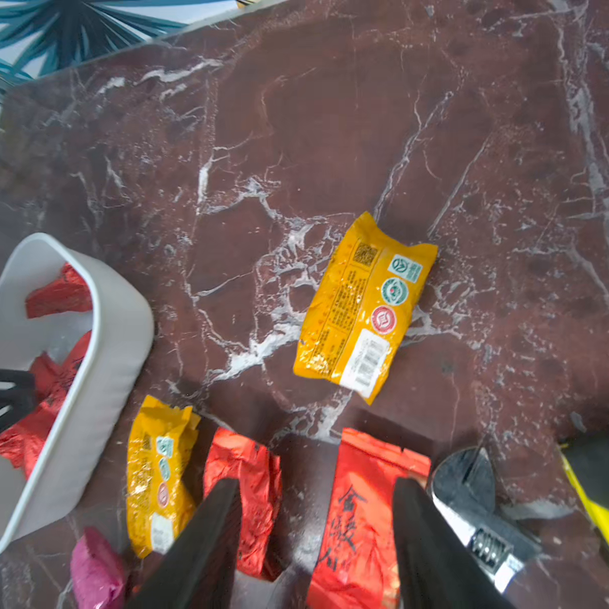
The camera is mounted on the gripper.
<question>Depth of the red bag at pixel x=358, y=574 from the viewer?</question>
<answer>~20cm</answer>
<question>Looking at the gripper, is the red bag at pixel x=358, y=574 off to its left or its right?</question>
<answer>right</answer>
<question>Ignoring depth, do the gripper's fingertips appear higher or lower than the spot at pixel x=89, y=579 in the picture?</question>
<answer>higher</answer>
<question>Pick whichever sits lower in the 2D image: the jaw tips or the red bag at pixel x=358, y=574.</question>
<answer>the red bag at pixel x=358, y=574</answer>
